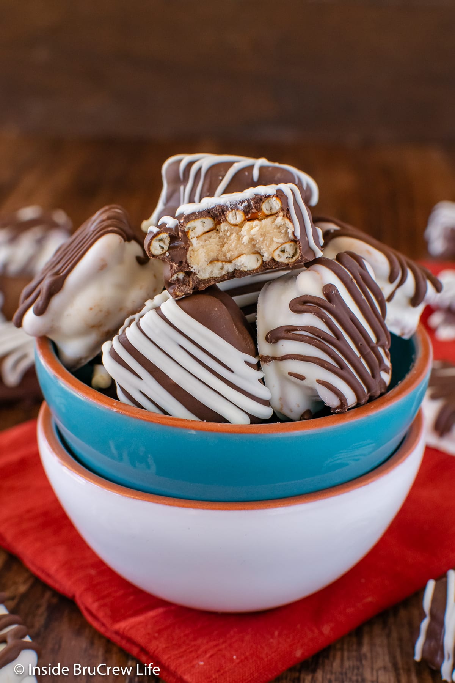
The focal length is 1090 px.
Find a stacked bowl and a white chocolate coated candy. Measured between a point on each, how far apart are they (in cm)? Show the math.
Stacked bowl: at (232, 488), depth ≈ 29.6 cm
White chocolate coated candy: at (322, 339), depth ≈ 29.7 cm
Offset across the image ≈ 4.7 cm
Depth offset = 29.7 - 29.6 = 0.1 cm
Straight-line distance = √(offset across the image² + depth offset²) = √(4.7² + 0.1²) = 4.7 cm
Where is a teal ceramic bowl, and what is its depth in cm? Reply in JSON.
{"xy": [232, 447], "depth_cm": 28.8}
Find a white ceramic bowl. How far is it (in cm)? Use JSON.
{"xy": [229, 532], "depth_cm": 29.5}
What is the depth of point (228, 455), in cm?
28.9
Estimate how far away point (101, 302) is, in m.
0.319
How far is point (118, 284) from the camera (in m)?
0.322
